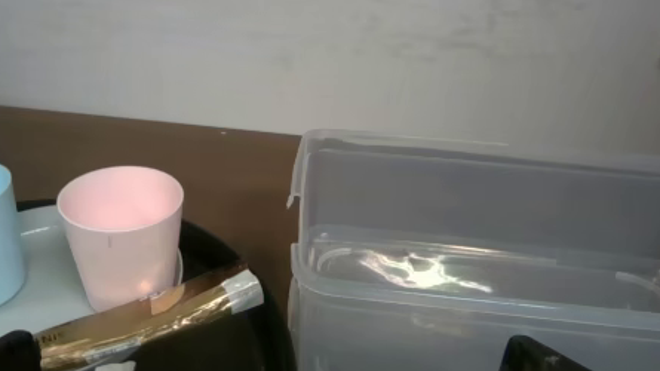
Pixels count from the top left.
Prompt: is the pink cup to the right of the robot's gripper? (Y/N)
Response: N.

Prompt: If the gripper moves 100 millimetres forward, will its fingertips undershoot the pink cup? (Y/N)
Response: Y.

